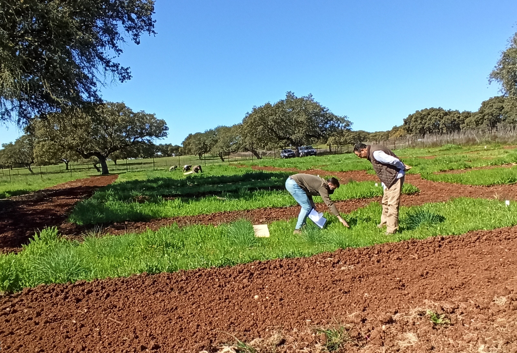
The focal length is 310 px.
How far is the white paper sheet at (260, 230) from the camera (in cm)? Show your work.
Endpoints: (253, 230), (268, 230)
Physical size ≈ 28.4 cm
Size in pixels = 268 - 253 = 15 px
Depth = focal length * physical size / size in pixels = 310 * 28.4 / 15 = 586.9 cm
